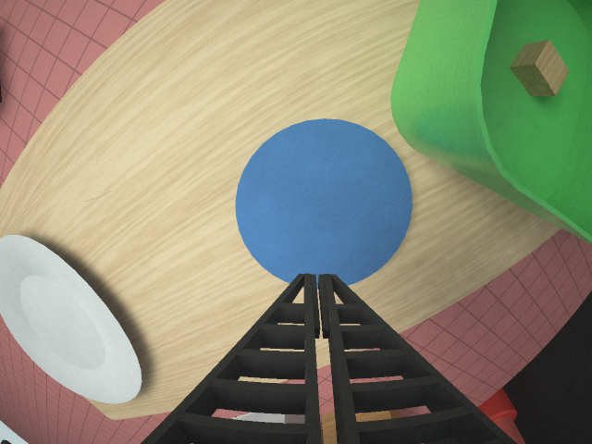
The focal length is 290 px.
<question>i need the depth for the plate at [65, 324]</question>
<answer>20.0 cm</answer>
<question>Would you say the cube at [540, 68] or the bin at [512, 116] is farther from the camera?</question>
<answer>the bin</answer>
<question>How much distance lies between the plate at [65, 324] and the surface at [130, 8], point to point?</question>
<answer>26.5 cm</answer>
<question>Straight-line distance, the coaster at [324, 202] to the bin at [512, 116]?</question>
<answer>13.8 cm</answer>
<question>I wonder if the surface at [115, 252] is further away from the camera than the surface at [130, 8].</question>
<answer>yes</answer>
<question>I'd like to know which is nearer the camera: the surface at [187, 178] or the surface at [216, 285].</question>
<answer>the surface at [187, 178]</answer>
